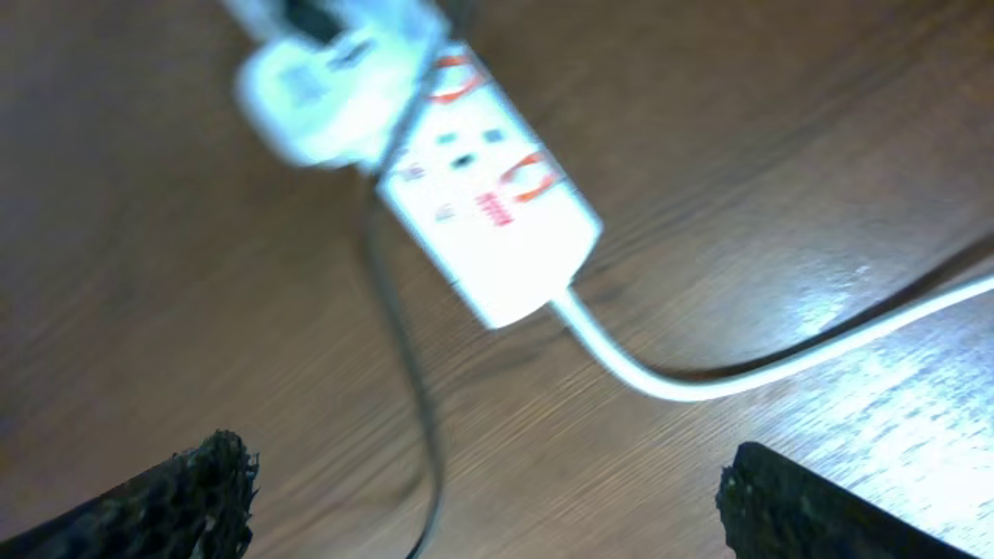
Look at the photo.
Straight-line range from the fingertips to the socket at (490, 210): 6 inches.
